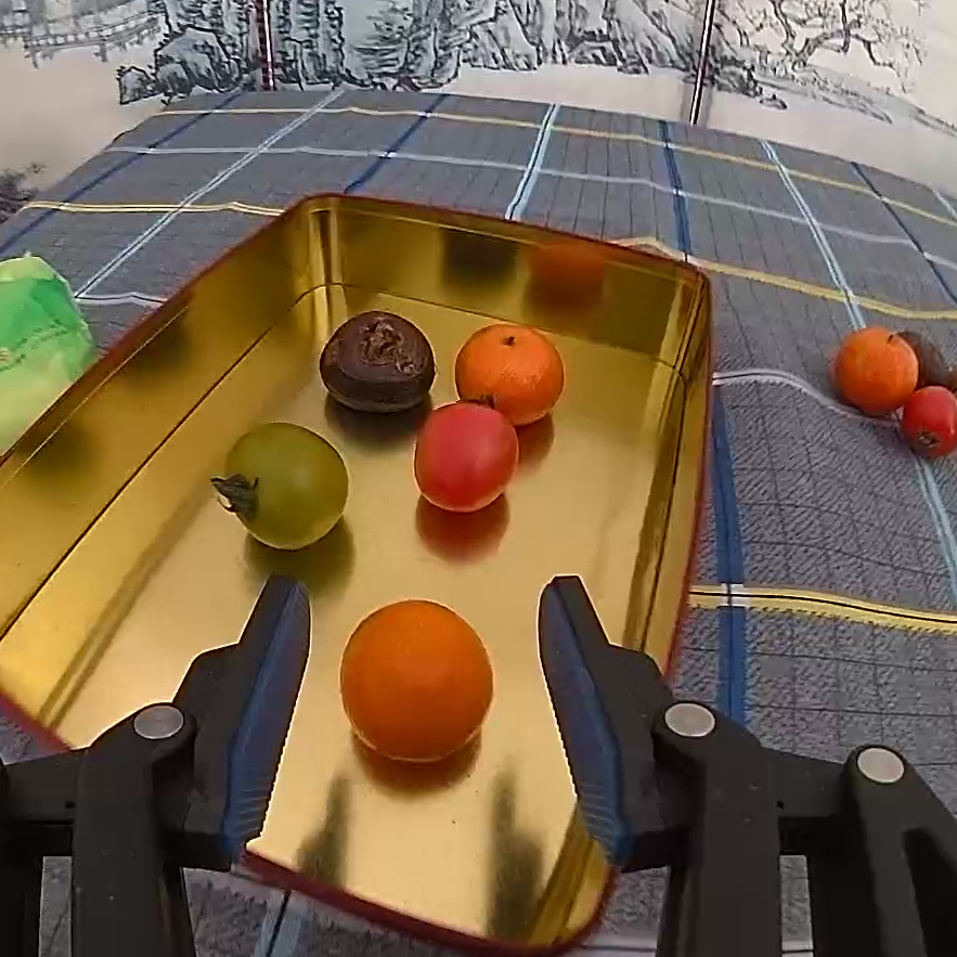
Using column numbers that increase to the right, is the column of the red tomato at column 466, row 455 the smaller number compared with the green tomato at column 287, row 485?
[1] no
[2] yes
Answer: [1]
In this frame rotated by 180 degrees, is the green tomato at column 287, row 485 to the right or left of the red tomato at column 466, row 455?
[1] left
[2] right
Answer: [2]
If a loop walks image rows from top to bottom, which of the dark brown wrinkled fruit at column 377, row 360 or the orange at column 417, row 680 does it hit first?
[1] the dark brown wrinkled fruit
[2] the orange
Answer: [1]
